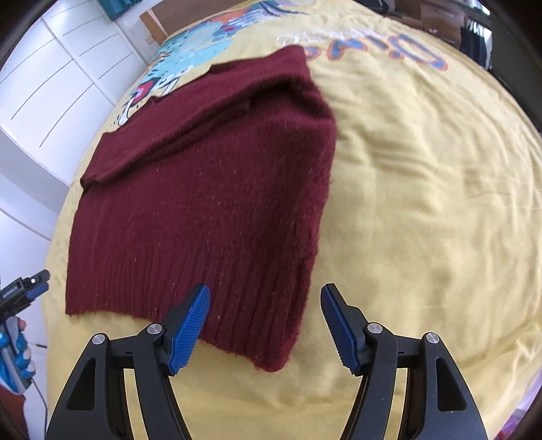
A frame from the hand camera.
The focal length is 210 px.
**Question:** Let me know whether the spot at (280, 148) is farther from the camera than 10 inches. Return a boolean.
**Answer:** False

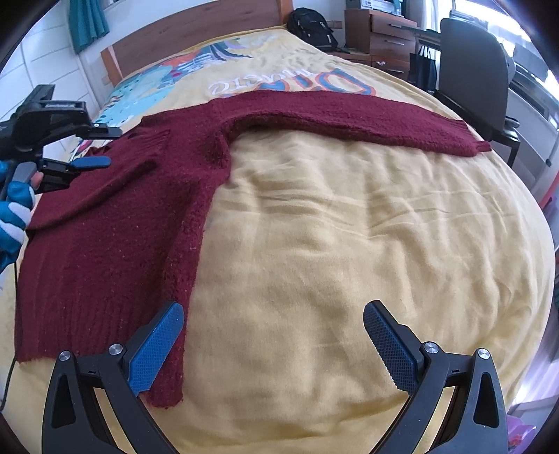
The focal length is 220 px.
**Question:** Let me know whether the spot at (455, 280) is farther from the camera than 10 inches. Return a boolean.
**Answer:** False

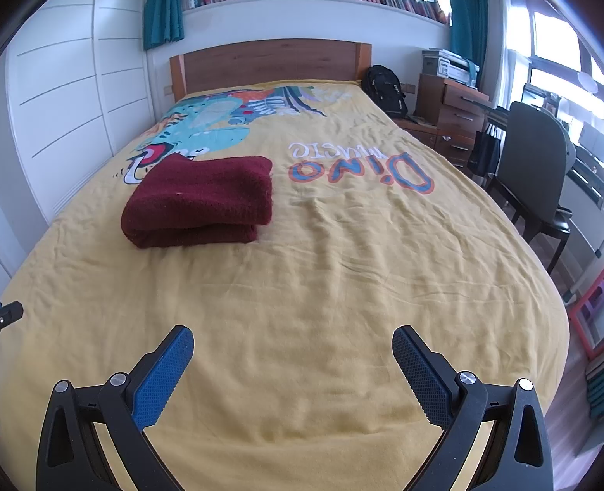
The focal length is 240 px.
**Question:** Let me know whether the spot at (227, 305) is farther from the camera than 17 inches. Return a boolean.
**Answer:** False

